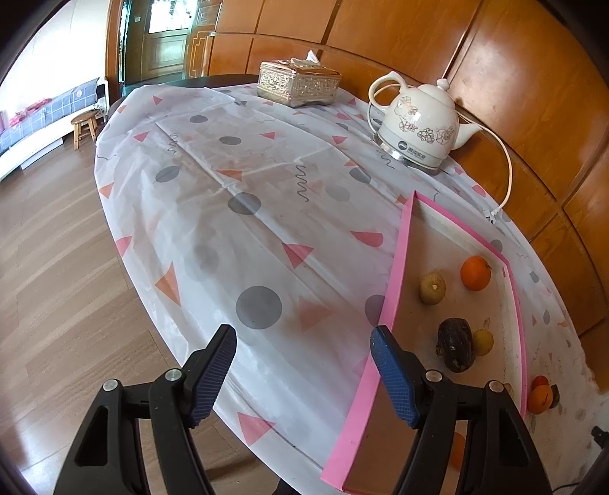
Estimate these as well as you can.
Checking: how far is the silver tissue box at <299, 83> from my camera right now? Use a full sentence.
From the viewpoint of this photo, the silver tissue box at <299, 83> is 38.3 cm away.
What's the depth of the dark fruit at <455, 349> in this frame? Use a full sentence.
The dark fruit at <455, 349> lies at roughly 13.9 cm from the camera.
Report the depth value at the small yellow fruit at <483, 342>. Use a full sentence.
The z-distance from the camera to the small yellow fruit at <483, 342> is 16.0 cm.
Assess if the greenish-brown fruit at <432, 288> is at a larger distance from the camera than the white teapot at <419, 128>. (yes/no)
No
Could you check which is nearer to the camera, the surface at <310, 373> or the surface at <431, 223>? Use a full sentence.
The surface at <310, 373> and the surface at <431, 223> differ in depth, and the closer of them is the surface at <310, 373>.
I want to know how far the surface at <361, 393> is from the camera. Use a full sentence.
Seen from the camera, the surface at <361, 393> lies at a depth of 12.6 cm.
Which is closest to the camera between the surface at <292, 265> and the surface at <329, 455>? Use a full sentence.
Between the surface at <292, 265> and the surface at <329, 455>, the one closer to the camera is the surface at <329, 455>.
